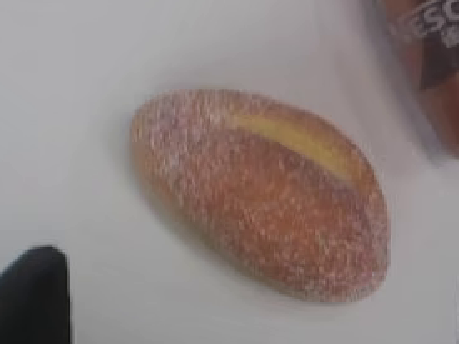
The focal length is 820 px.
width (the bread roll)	2.4 inches
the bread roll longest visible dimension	4.2 inches
